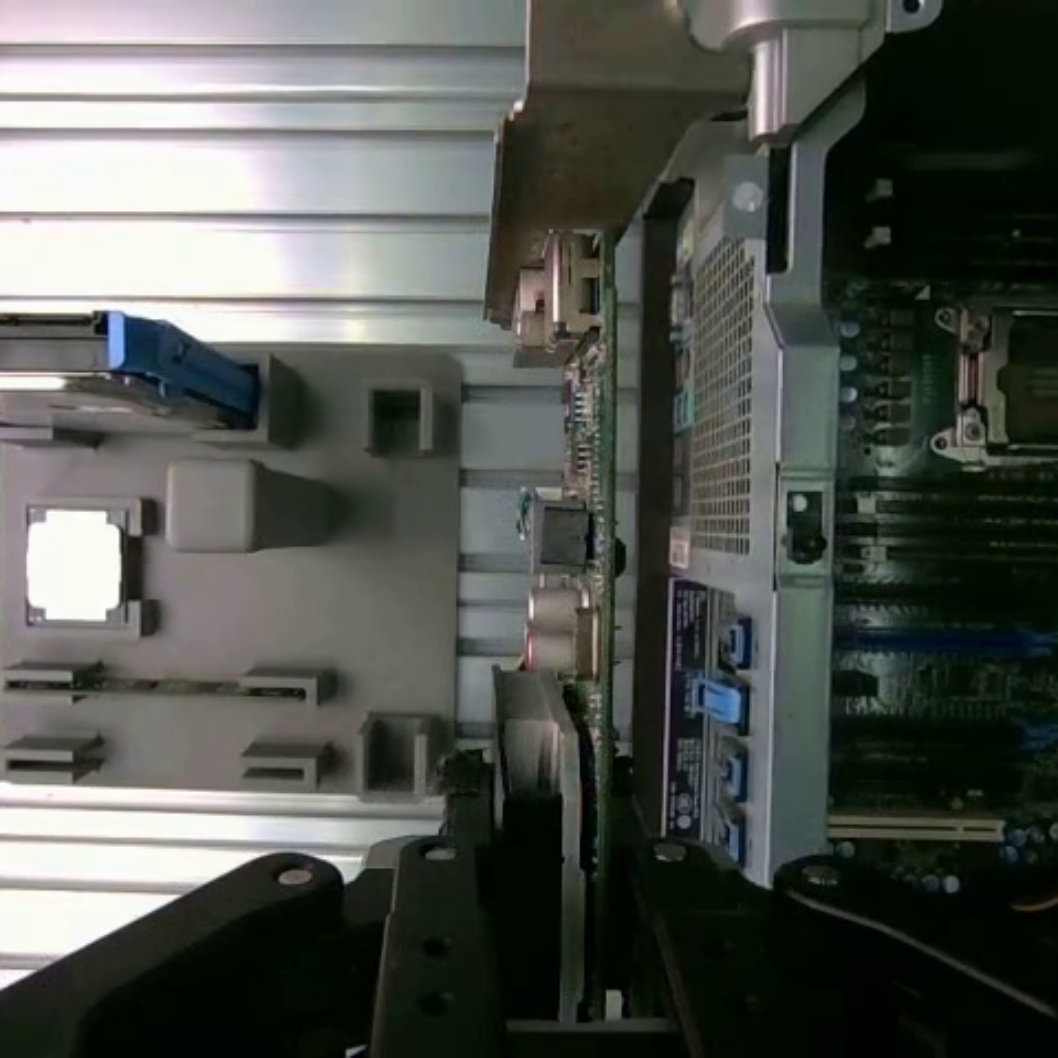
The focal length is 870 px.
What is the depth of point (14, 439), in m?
0.376
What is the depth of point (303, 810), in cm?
41.6
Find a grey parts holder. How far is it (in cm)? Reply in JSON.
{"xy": [278, 649], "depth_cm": 40.8}
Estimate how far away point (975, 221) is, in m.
0.378
